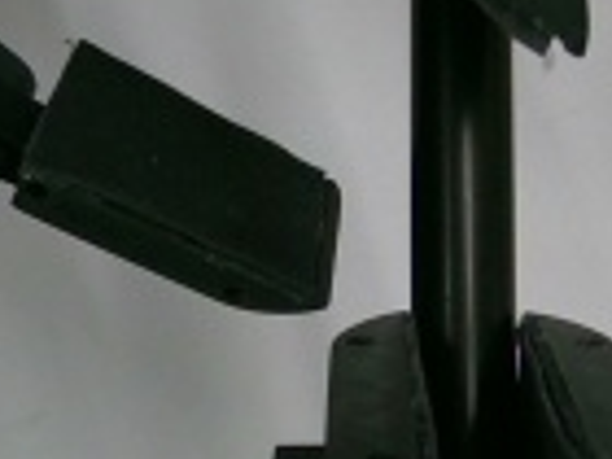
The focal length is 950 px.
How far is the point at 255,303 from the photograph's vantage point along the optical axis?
0.127m

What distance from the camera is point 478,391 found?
88 mm

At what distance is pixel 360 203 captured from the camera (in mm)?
214

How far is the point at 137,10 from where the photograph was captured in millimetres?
220

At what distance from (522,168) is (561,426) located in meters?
0.141

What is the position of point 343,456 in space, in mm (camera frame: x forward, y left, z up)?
(74, -3, -18)

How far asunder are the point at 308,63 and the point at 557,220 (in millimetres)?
66

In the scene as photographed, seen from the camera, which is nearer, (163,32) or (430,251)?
(430,251)

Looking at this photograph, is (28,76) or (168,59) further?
(168,59)

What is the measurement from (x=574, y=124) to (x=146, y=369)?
4.36 inches

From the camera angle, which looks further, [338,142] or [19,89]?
[338,142]

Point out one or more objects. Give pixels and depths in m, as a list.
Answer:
- black-handled utensil (461,185): 0.086 m

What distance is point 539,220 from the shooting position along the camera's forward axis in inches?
8.37

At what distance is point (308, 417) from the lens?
8.24 inches

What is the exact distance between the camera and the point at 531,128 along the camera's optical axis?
21.5 centimetres

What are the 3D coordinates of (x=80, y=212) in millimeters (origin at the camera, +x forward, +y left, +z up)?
(117, 27, 2)

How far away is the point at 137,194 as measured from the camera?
0.389ft

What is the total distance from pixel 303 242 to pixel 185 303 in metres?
0.091
